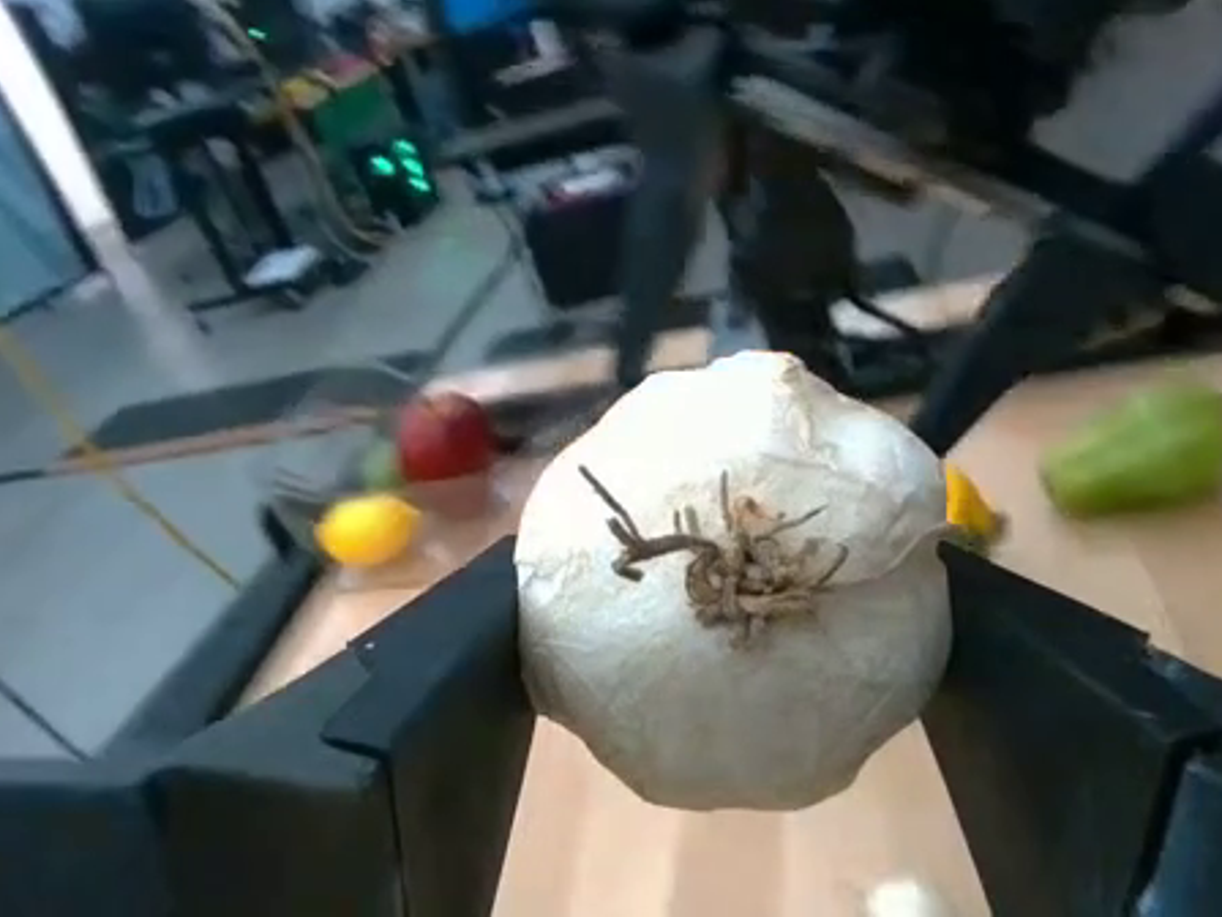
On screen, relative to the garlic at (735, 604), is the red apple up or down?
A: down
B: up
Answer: B
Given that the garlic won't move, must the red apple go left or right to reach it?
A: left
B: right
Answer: B
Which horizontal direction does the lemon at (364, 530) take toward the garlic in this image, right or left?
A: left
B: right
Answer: B
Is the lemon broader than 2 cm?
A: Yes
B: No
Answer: A
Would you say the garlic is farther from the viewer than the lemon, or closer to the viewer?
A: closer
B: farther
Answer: A
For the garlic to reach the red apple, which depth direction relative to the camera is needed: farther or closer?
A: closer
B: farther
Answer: B
